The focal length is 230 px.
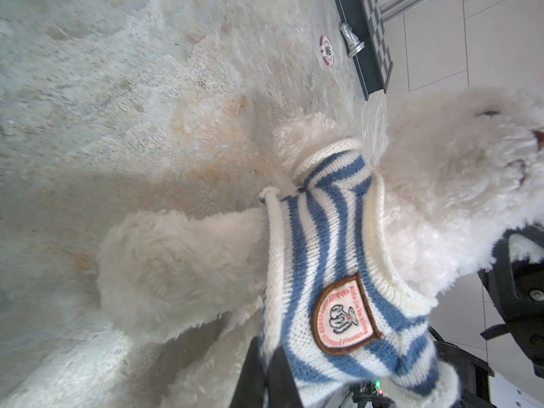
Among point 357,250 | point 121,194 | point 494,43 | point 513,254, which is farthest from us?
point 494,43

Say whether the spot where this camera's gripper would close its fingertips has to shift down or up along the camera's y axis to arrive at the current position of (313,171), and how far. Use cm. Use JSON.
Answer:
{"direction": "up", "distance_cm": 7.1}

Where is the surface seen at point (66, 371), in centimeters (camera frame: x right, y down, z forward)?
(-10.4, 7.9, 10.8)

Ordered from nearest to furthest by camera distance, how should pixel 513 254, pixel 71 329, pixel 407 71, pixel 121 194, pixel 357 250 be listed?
pixel 357 250 < pixel 71 329 < pixel 121 194 < pixel 513 254 < pixel 407 71

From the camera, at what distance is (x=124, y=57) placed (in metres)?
0.146

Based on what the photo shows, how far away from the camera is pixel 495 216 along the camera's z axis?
9.9 centimetres

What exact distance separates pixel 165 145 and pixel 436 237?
0.167 meters

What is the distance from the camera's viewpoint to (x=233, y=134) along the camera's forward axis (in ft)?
0.688

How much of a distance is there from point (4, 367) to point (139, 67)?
0.165 metres

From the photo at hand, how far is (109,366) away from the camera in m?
0.121

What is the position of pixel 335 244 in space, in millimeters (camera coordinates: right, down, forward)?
(25, 15, 89)

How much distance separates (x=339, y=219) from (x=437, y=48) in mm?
771

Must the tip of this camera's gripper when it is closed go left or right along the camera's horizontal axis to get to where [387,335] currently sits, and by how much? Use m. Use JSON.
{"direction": "right", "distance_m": 0.052}

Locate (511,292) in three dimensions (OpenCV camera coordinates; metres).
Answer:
(0.177, 0.061, 0.171)

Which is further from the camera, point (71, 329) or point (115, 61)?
point (115, 61)

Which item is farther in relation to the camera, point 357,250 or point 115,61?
point 115,61

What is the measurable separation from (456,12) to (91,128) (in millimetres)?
833

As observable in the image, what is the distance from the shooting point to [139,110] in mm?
150

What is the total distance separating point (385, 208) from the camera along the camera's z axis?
0.102 metres

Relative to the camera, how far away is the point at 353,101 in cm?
45.5

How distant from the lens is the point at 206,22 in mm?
199

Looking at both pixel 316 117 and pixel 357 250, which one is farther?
pixel 316 117

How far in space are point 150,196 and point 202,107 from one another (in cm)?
8.2

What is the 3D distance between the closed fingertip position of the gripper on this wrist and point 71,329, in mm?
102

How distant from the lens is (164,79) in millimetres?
165

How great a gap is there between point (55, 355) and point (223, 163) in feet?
0.500

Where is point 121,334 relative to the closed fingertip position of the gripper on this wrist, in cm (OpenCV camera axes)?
(-8.5, 1.5, 3.6)
